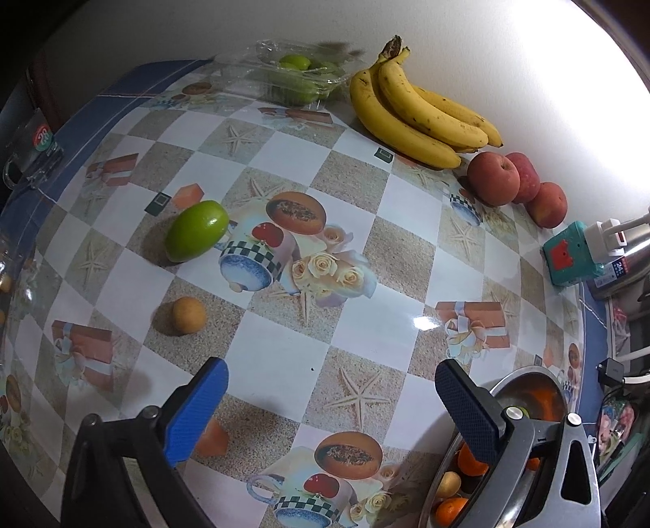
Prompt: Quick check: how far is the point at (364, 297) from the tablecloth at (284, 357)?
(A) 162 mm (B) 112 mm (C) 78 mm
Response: C

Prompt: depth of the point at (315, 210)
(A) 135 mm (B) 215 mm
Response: B

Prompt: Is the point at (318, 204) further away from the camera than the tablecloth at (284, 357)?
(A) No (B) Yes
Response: B

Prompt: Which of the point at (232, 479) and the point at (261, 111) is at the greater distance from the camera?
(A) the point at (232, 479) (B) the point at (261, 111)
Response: B

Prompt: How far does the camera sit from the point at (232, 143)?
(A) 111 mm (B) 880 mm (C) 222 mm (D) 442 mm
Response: C

